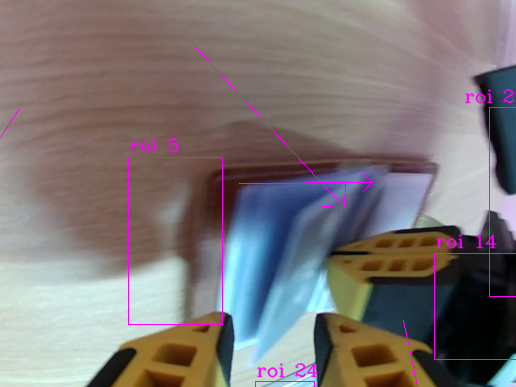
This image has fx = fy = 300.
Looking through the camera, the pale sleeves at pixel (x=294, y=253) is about 5 inches away.
